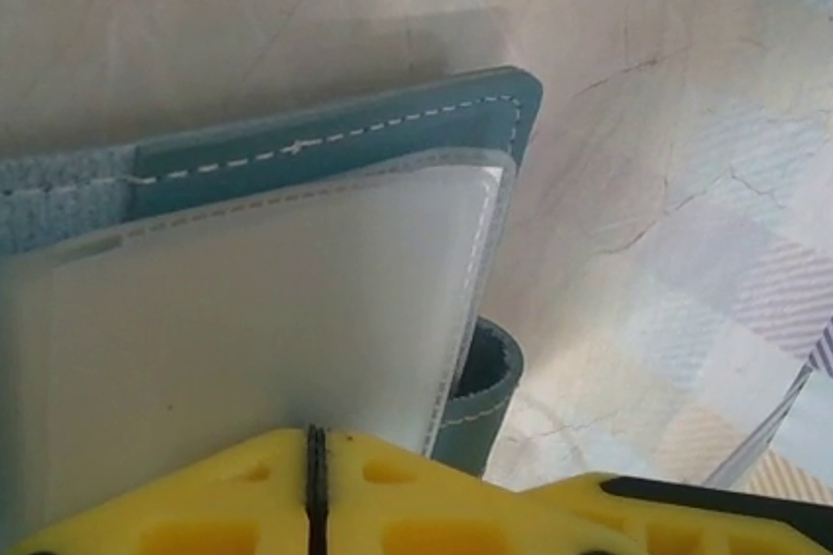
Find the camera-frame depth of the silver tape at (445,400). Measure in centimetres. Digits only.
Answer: Silver tape not visible
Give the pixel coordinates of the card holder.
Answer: (343,130)
